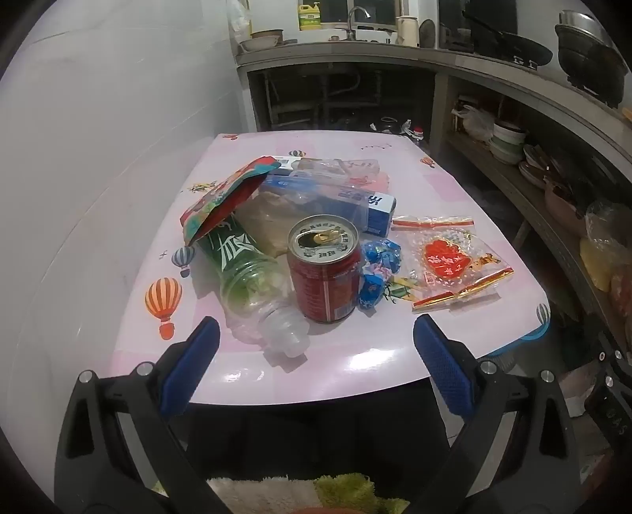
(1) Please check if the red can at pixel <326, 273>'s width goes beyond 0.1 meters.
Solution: no
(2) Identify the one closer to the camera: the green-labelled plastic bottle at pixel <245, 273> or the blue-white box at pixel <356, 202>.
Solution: the green-labelled plastic bottle
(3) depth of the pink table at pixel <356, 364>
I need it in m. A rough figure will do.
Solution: ~0.20 meters
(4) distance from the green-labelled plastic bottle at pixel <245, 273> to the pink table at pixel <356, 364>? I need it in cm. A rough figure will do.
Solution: ~13 centimeters
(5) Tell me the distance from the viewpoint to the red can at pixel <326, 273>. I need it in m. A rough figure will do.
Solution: ~0.18 meters
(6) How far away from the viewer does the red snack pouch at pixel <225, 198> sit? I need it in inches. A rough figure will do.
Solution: ~8 inches
